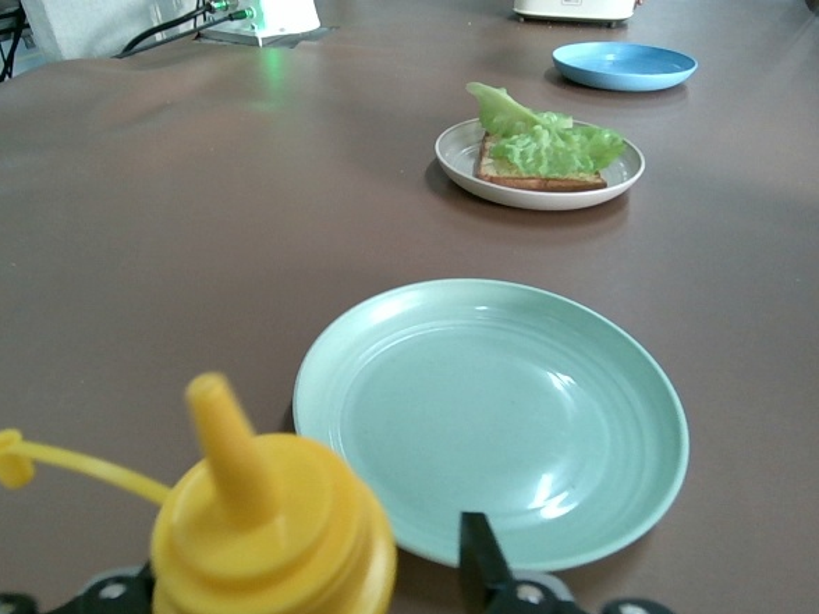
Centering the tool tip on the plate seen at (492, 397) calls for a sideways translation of eight centimetres right.
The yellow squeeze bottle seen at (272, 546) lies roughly seven centimetres from the fingertips.
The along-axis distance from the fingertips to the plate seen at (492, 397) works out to fourteen centimetres.
